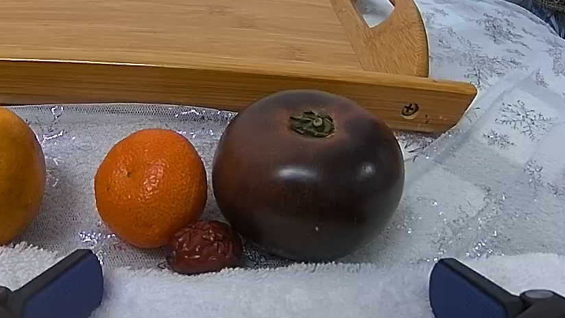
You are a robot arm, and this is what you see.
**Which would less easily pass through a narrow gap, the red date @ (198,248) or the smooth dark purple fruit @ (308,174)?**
the smooth dark purple fruit

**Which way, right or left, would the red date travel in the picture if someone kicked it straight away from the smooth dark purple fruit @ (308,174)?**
left

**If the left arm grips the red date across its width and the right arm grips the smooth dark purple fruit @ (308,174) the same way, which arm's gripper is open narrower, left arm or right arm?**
left arm

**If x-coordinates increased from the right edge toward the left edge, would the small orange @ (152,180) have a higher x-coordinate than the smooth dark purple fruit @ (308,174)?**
yes

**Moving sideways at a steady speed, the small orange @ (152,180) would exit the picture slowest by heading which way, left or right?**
right

